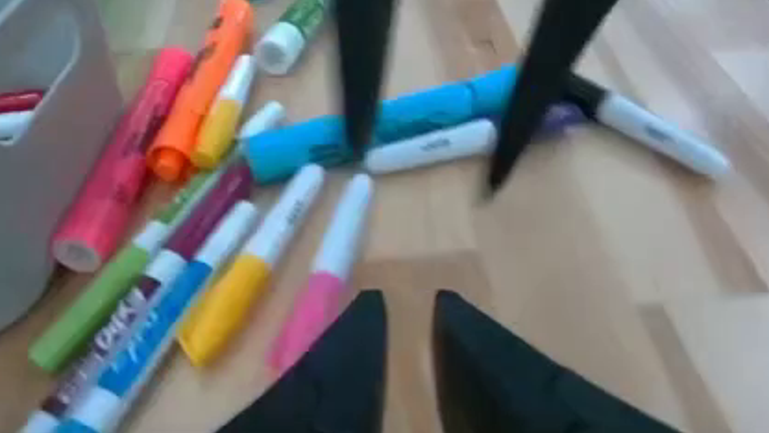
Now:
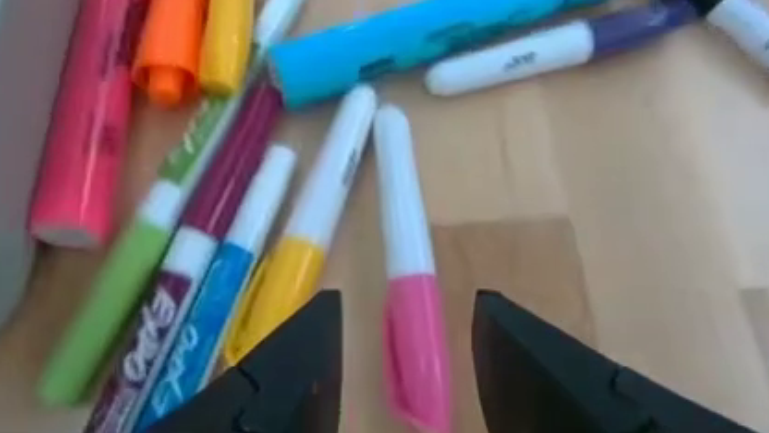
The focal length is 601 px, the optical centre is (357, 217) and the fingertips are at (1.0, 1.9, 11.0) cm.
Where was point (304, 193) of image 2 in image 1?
[259, 229]
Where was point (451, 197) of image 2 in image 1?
[378, 241]
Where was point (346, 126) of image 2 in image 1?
[296, 186]
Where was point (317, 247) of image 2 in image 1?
[262, 262]
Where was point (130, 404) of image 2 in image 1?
[94, 365]
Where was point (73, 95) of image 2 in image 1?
[100, 170]
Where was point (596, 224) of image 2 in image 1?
[502, 257]
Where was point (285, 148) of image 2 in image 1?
[249, 203]
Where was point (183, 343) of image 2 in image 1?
[144, 323]
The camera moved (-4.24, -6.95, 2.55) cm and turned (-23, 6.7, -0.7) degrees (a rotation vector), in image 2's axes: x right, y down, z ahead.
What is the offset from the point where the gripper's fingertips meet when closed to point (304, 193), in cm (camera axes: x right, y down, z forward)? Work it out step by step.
Match in image 1: (259, 229)
Lens distortion: small
Corrected for the turn = (259, 229) rotated by (23, -6.7, 0.7) degrees = (175, -30)
Parallax in y = -30 - 193 = -223 px
Pixels from centre = -30 - 217 = -247 px
Depth = (focal length × move down - pixels from centre × move ahead) / parallax = (601 × (-6.95) - (-247) × 2.55) / (-223) = (-4176.95 - (-629.85)) / (-223) = -3547.1 / (-223) = 15.9 cm
Right of the camera = (x - centre x) × depth / focal length = (304 - 357) × 15.9 / 601 = -1.4 cm
Down from the camera = (y - centre y) × depth / focal length = (193 - 217) × 15.9 / 601 = -0.6 cm
From the fingertips = (right, down, depth) - fingertips = (-1.4, -0.6, 15.9) - (1.0, 1.9, 11.0) = (-2.4, -2.5, 4.9) cm
Between the fingers? no
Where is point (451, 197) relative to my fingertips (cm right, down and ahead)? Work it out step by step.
Match in image 1: (378, 241)
Lens distortion: small
Corrected for the turn = (378, 241) rotated by (23, -6.7, 0.7) degrees = (307, -11)
Parallax in y = -11 - 197 = -208 px
Pixels from centre = -11 - 217 = -228 px
Depth = (focal length × move down - pixels from centre × move ahead) / parallax = (601 × (-6.95) - (-228) × 2.55) / (-208) = (-4176.95 - (-581.4)) / (-208) = -3595.55 / (-208) = 17.3 cm
Right of the camera = (x - centre x) × depth / focal length = (451 - 357) × 17.3 / 601 = 2.7 cm
Down from the camera = (y - centre y) × depth / focal length = (197 - 217) × 17.3 / 601 = -0.6 cm
From the fingertips = (right, down, depth) - fingertips = (2.7, -0.6, 17.3) - (1.0, 1.9, 11.0) = (1.7, -2.5, 6.3) cm
Between the fingers? no
